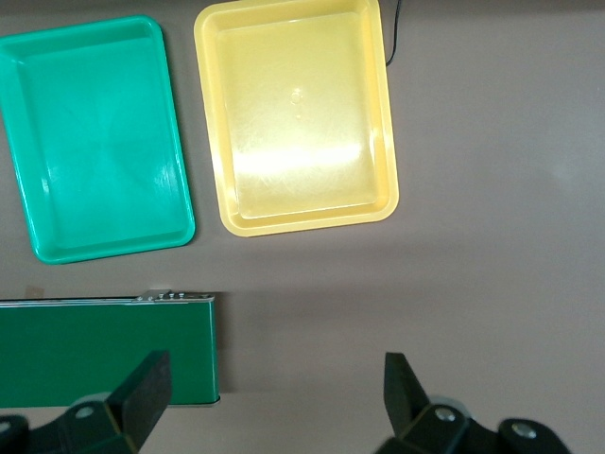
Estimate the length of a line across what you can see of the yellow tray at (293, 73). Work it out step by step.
Actual size ≈ 26.3 cm
Edge pixels: (207, 122), (388, 101)
Size in pixels = √((388 − 207)² + (122 − 101)²) = 182 px
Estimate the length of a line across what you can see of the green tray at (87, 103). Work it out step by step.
Actual size ≈ 33.7 cm
Edge pixels: (73, 25), (113, 255)
Size in pixels = √((113 − 73)² + (255 − 25)²) = 233 px
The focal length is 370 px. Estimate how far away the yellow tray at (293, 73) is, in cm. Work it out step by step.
Distance from the camera = focal length × actual size ÷ size in pixels = 370 × 26.3 ÷ 182 = 53.5 cm
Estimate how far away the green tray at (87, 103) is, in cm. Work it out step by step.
Distance from the camera = focal length × actual size ÷ size in pixels = 370 × 33.7 ÷ 233 = 53.5 cm
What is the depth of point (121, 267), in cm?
57.4
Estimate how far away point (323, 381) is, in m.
0.587
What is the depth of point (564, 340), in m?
0.577
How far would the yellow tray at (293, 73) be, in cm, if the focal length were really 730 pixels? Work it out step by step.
Distance from the camera = focal length × actual size ÷ size in pixels = 730 × 26.3 ÷ 182 = 105.5 cm
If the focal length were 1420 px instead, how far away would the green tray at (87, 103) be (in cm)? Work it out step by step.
Distance from the camera = focal length × actual size ÷ size in pixels = 1420 × 33.7 ÷ 233 = 205.4 cm
